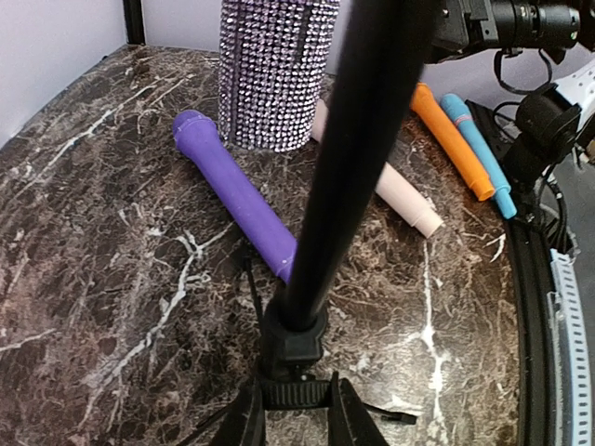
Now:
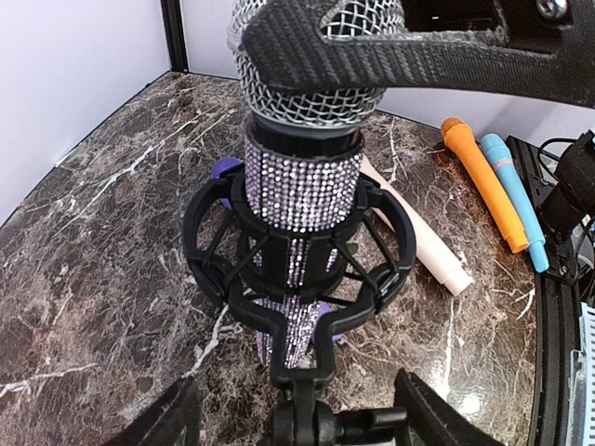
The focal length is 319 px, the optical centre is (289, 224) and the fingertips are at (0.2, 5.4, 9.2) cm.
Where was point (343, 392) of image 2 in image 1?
[324, 338]
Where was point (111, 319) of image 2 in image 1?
[69, 279]
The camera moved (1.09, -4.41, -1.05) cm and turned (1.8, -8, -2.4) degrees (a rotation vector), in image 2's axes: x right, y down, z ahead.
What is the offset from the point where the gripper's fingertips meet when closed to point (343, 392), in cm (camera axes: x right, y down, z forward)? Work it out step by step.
Match in image 1: (324, 338)
Lens distortion: too large to triangulate
Depth by eye ≈ 24.6 cm
Right of the camera ≈ 4.6 cm
Down from the camera ≈ 14.5 cm
From the fingertips = (right, down, depth) − fingertips = (4.6, 14.5, 24.6) − (0.2, 5.4, 9.2) = (4.4, 9.1, 15.4) cm
Between the fingers? no
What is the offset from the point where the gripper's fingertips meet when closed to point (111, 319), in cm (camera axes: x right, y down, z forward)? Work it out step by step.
Match in image 1: (69, 279)
Lens distortion: too large to triangulate
Depth by eye ≈ 27.6 cm
Right of the camera ≈ -17.9 cm
Down from the camera ≈ 9.5 cm
From the fingertips = (right, down, depth) − fingertips = (-17.9, 9.5, 27.6) − (0.2, 5.4, 9.2) = (-18.1, 4.1, 18.4) cm
Between the fingers? no
